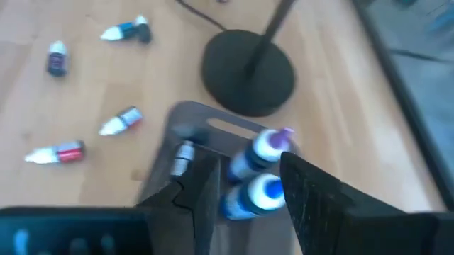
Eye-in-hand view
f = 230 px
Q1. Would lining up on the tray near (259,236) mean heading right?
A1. yep

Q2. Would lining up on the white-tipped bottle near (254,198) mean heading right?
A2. yep

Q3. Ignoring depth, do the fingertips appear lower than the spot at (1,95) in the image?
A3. yep

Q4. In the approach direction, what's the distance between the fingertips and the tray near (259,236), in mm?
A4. about 109 millimetres

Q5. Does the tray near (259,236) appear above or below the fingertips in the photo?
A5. below

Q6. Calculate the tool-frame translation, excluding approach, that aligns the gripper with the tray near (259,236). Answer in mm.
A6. right 27 millimetres / down 156 millimetres

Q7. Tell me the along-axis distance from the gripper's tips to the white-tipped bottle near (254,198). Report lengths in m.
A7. about 0.062 metres

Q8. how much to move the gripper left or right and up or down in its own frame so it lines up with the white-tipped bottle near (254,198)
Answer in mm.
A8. right 12 millimetres / down 67 millimetres

